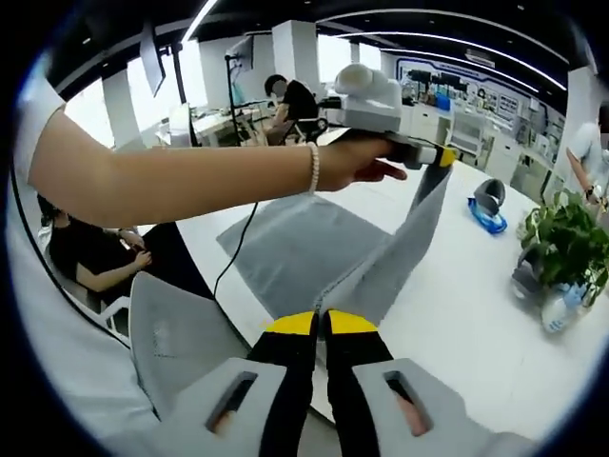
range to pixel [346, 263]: 44.0 centimeters.
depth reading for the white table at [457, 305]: 32.6 centimeters.
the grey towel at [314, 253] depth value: 46.7 centimeters.
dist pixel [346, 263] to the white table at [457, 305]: 27.5 centimeters.
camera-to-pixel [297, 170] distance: 18.4 centimeters.
